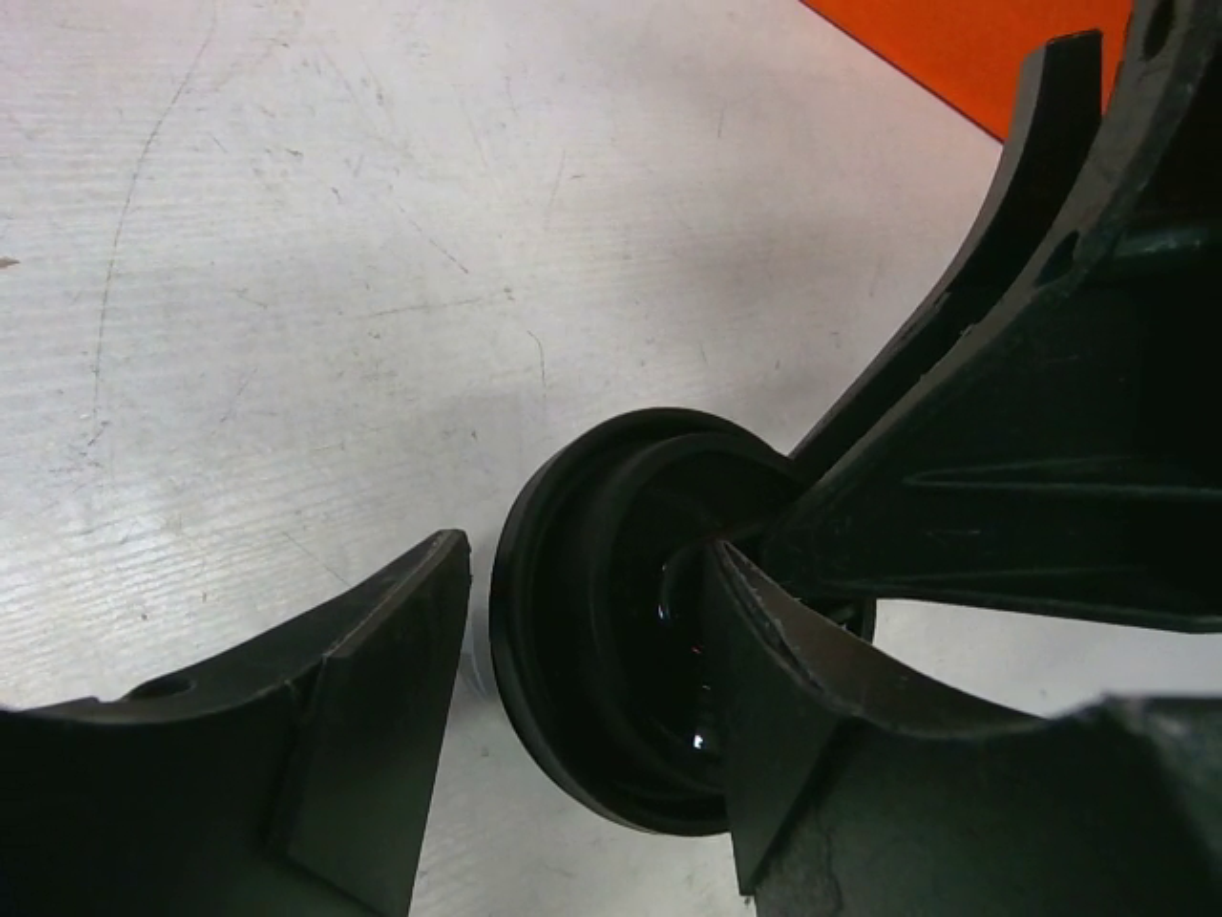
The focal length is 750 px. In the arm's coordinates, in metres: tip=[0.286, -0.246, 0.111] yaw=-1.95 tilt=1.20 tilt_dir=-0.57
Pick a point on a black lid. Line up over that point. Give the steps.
Black lid: at (592, 671)
Spot straight below the gripper: (581, 553)
Offset right in the image: about 0.000 m
Offset up in the image: about -0.022 m
Image right, in the arm's axes = (cos(yaw), sin(yaw)) = (cos(-1.95), sin(-1.95)) = (-0.370, -0.929)
Image up, in the arm's axes = (-sin(yaw), cos(yaw)) = (0.929, -0.370)
Move = offset right * image right + offset up * image up = 0.000 * (-0.370, -0.929) + (-0.022) * (0.929, -0.370) = (-0.020, 0.008) m
Target = tip + move = (0.286, -0.246) + (-0.020, 0.008) = (0.266, -0.238) m
Length of the move = sqrt((-0.020)^2 + 0.008^2) = 0.022 m
Lined up before the move (within 0.02 m)? 0.022 >= 0.02, so no
